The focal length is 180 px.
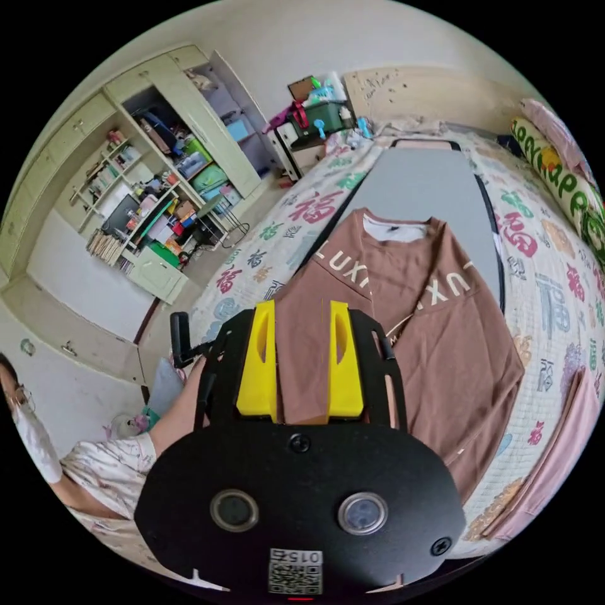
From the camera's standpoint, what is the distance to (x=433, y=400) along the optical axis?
24.7cm

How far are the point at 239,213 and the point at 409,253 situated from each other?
9.849ft

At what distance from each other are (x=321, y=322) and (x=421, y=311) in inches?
9.29

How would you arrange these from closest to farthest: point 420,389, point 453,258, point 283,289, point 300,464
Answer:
1. point 300,464
2. point 420,389
3. point 453,258
4. point 283,289

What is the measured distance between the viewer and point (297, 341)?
0.438 meters

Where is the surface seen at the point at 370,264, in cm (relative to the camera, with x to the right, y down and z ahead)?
(20.0, -12.0, 45.8)

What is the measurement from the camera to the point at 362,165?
82.4 cm

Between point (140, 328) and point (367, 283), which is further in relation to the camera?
point (140, 328)

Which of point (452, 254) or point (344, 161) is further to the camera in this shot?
point (344, 161)

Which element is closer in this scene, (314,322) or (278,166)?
(314,322)

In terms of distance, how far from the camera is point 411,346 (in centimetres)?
31.5

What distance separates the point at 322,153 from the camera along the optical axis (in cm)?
149.9

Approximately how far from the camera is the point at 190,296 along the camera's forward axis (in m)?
2.172

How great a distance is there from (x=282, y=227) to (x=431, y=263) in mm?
662

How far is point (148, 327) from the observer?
2458mm

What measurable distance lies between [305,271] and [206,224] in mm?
2481

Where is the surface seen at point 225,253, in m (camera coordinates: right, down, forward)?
(-1.003, -0.751, 2.279)

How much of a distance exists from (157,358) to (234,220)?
2.382 m

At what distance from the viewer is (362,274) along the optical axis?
449mm

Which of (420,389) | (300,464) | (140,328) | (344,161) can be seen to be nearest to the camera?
(300,464)

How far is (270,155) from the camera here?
8.409 feet

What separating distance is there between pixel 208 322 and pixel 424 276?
30.33 inches

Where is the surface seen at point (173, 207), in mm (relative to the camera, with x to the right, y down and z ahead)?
(-1947, -1561, 2097)
